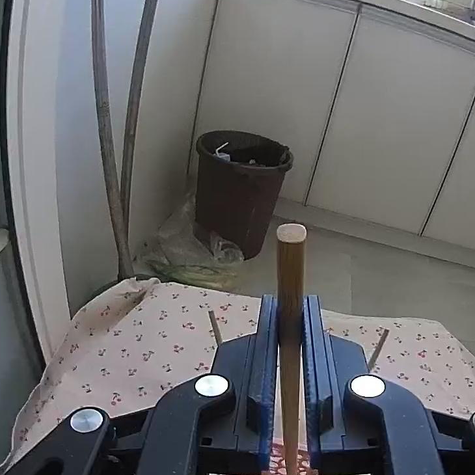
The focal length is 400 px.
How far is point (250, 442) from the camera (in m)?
0.066
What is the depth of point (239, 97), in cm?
117.1
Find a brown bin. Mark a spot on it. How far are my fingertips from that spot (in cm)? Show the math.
Where the fingertips would meet: at (291, 314), depth ≈ 13.1 cm
Brown bin: at (235, 194), depth ≈ 99.9 cm
Ahead = object depth − fingertip depth = 99.9 − 13.1 = 86.8 cm
Right of the fingertips ≈ -14.1 cm
Down from the fingertips ≈ -7.3 cm
Straight-line distance = √(ahead² + right² + down²) = √(86.8² + (-14.1)² + (-7.3)²) = 88.2 cm
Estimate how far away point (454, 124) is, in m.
1.128
